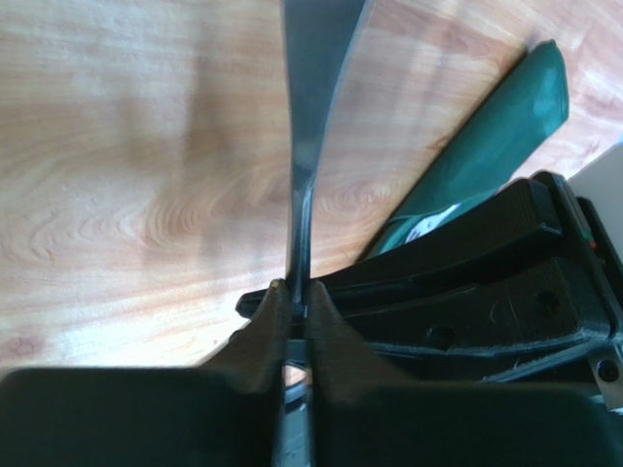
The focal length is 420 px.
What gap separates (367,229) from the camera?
287mm

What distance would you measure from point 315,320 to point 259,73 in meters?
0.110

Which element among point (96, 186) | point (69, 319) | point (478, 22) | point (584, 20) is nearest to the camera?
point (96, 186)

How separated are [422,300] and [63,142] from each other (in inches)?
5.13

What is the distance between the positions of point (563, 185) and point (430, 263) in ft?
0.167

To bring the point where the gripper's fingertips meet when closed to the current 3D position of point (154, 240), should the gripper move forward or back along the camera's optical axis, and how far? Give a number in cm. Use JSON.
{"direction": "forward", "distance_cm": 2.8}

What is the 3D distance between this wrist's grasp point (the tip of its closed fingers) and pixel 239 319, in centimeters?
10.8

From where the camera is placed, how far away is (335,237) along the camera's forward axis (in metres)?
0.267

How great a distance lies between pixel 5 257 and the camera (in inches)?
5.50

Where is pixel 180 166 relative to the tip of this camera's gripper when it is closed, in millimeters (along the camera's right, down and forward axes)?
(-48, -47, 19)

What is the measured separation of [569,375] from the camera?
0.419 feet

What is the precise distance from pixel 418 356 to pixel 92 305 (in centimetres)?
13.2

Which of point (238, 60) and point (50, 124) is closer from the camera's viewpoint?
point (50, 124)

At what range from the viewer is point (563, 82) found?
1.017 ft

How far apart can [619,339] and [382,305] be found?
70 mm

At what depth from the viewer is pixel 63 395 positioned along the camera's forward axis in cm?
3.1

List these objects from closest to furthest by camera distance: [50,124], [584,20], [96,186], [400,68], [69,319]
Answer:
1. [50,124]
2. [96,186]
3. [69,319]
4. [400,68]
5. [584,20]

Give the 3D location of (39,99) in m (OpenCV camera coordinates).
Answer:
(-0.082, -0.040, 0.124)

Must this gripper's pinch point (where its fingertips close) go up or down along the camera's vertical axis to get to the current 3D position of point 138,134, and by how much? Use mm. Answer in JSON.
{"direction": "up", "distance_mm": 55}

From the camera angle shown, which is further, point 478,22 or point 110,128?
point 478,22

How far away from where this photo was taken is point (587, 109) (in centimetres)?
46.2

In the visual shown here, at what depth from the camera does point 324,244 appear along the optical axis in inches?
10.35

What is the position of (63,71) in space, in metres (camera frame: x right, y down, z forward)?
(-0.075, -0.049, 0.124)

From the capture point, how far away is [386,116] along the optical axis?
23.8cm

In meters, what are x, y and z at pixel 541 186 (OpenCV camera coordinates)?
(0.076, -0.015, 0.139)

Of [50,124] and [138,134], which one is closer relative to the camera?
[50,124]

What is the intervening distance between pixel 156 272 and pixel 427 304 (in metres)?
0.118
